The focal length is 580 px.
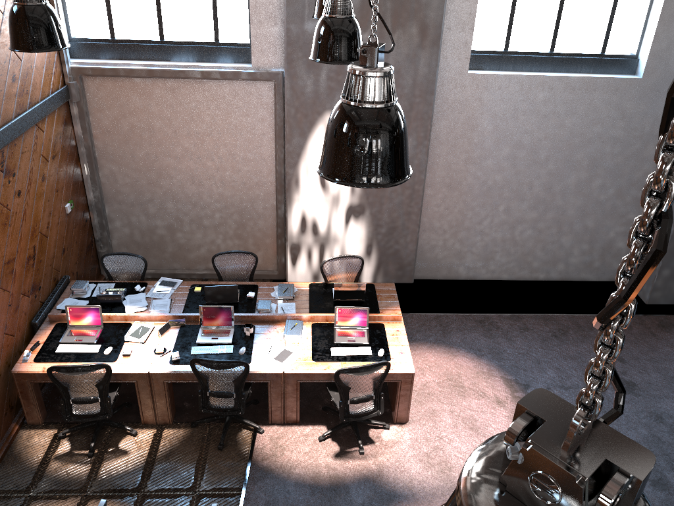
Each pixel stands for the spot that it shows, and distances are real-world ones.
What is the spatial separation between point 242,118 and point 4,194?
10.0ft

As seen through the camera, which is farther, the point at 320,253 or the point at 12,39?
the point at 320,253

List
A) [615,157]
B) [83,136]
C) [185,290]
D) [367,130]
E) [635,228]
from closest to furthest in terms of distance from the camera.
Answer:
[635,228], [367,130], [185,290], [83,136], [615,157]

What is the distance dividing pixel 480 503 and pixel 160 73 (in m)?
7.62

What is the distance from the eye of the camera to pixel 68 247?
297 inches

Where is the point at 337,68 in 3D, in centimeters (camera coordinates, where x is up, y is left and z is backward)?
(227, -1, -719)

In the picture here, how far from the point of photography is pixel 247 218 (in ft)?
27.9

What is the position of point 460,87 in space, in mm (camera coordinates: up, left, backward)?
(2175, -1628, -7699)

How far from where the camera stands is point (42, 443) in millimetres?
6030

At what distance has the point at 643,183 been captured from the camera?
27.9ft

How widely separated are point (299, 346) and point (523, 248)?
4291 millimetres

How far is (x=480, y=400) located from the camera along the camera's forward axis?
6.80 metres

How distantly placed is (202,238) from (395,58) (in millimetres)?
3775

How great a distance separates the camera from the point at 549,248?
8961 mm

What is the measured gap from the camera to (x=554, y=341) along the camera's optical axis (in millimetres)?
7835

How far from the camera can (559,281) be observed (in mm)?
9249

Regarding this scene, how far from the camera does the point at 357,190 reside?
8005 mm

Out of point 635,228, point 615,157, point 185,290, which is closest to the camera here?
point 635,228

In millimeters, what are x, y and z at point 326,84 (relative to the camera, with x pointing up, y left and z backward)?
(2098, 135, -7281)

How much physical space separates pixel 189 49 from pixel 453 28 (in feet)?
11.0

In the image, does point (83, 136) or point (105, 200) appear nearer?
point (83, 136)

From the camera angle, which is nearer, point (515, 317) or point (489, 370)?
point (489, 370)

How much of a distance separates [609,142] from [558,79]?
125 centimetres
